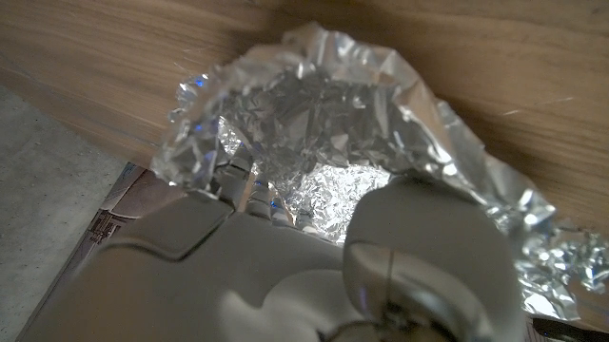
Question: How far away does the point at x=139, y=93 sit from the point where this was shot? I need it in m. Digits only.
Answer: 0.194

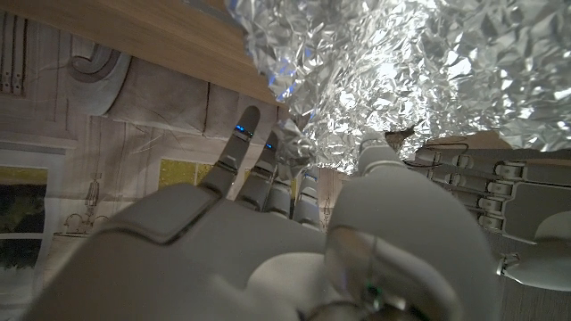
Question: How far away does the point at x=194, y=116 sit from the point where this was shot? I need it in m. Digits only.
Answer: 0.470

